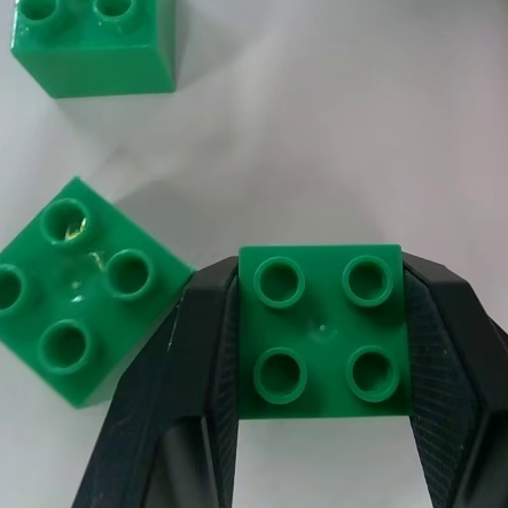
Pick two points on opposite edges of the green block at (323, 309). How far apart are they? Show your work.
Physical size: about 3.1 cm
Edge pixels: (323, 246), (325, 418)
Size in the image = sqrt((325 - 323)^2 + (418 - 246)^2) = 172 px
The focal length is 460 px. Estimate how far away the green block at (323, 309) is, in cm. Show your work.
Depth = focal length * physical size / size in the image = 460 * 3.1 / 172 = 8.3 cm
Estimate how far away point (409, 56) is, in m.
0.12
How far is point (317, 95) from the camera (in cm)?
12.1
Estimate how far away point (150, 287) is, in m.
0.09
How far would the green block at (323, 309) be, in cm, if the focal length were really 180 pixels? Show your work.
Depth = focal length * physical size / size in the image = 180 * 3.1 / 172 = 3.2 cm
